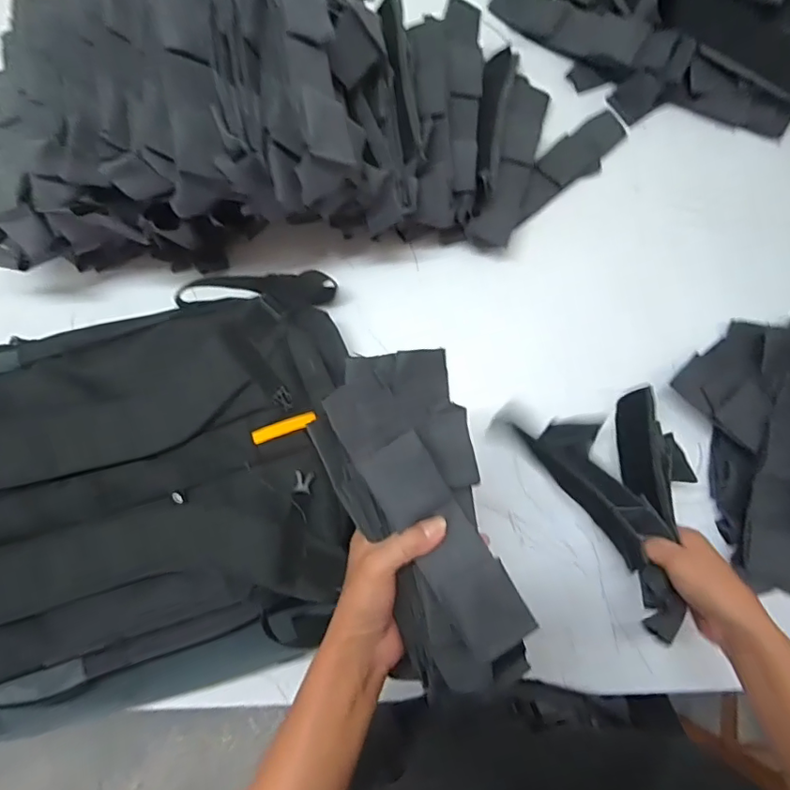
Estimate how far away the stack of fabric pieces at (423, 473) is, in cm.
35.8
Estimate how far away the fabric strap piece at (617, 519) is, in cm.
50.1
